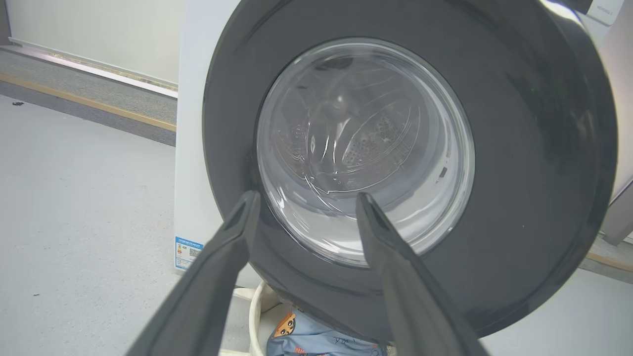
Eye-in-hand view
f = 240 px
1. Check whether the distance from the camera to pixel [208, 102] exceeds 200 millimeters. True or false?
True.
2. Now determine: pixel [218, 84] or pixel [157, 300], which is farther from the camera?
pixel [157, 300]
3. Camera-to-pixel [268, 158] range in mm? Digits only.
438
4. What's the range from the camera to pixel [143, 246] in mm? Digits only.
695
